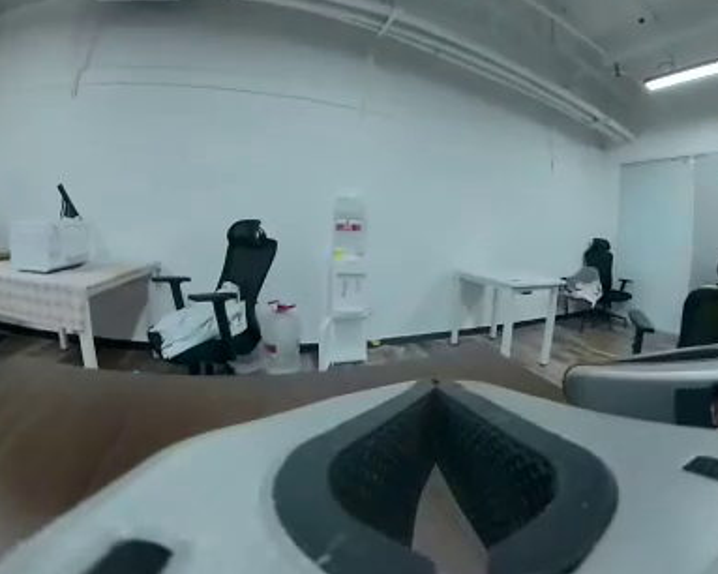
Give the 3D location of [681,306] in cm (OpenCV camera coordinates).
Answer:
(386.2, 44.1, 211.3)

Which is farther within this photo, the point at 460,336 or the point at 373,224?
the point at 460,336

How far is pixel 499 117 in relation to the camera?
2.50 metres

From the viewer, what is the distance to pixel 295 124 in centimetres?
213.4

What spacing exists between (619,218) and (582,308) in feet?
4.88

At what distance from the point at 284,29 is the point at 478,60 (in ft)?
5.84

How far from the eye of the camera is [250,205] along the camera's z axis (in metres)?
2.18

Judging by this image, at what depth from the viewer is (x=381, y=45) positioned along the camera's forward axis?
83.06 inches

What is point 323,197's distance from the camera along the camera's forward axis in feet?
7.52

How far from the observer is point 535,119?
2616mm

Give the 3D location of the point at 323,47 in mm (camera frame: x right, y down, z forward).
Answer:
(-430, -2063, 2023)

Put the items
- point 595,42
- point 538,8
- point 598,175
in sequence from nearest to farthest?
point 538,8
point 595,42
point 598,175

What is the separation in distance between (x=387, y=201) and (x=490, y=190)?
1.17 m

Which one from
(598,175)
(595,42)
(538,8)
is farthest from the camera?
(598,175)

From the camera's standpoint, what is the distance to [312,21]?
193.9cm

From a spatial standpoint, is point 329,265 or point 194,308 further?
point 329,265

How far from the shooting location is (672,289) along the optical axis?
7.303 ft

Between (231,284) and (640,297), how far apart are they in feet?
15.14

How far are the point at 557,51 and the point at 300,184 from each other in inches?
130.40

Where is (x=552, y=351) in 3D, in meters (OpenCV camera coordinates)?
(1.854, 0.711, 2.383)

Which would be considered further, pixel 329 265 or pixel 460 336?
pixel 460 336

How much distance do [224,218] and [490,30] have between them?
3.26 m

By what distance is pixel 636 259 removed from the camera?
2.70 metres
